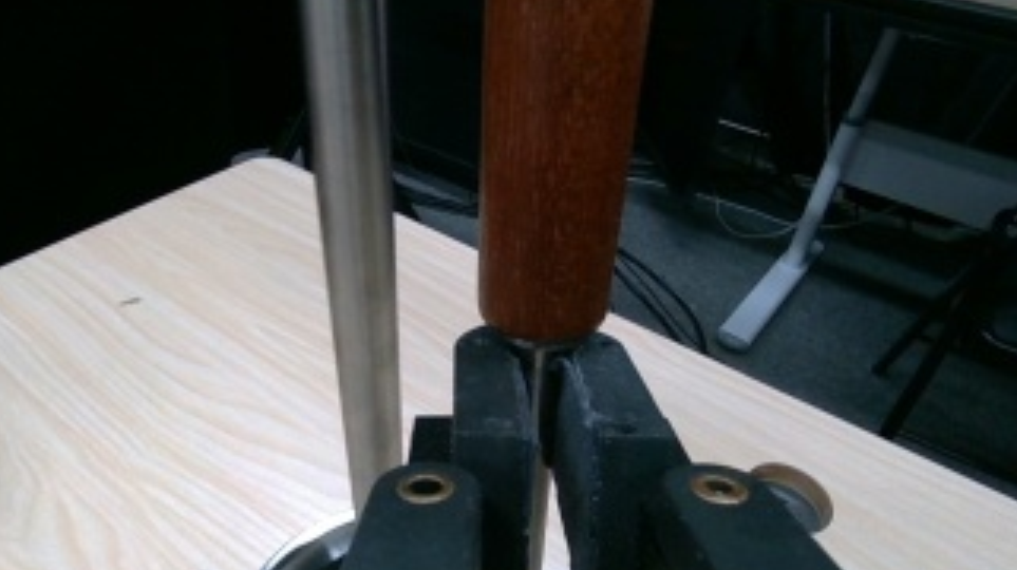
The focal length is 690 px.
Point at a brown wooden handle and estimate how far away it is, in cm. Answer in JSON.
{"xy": [565, 4], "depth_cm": 7.4}
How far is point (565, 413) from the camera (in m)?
0.092
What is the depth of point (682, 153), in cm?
190.8
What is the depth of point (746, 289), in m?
1.770
